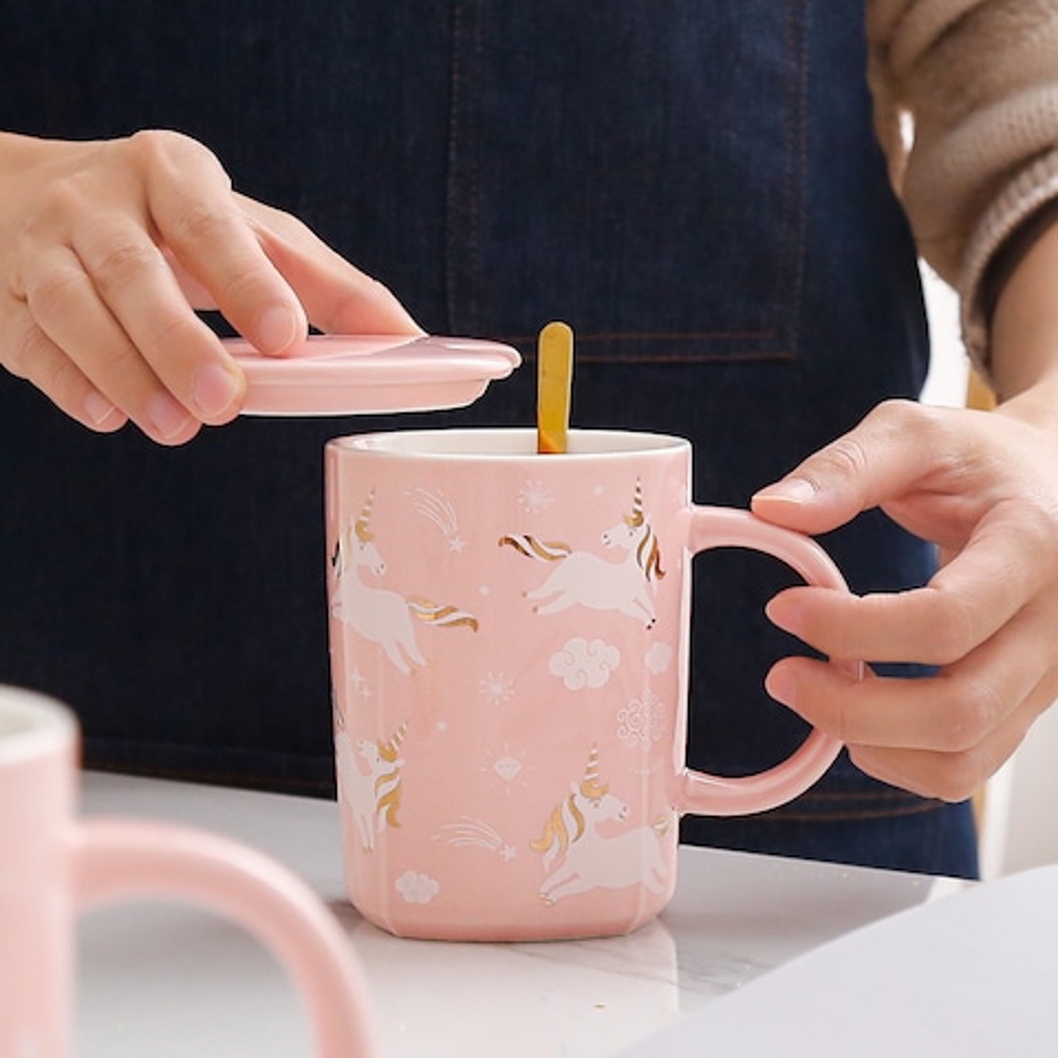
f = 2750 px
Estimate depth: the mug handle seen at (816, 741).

67.4cm

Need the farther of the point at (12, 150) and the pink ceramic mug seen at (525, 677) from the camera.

the point at (12, 150)

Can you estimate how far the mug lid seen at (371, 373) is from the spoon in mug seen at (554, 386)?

6.3cm

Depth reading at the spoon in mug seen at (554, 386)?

66.3cm

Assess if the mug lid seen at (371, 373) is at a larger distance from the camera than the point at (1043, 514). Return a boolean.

false

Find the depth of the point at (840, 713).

66.7cm

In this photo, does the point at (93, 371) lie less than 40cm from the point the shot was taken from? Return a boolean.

false

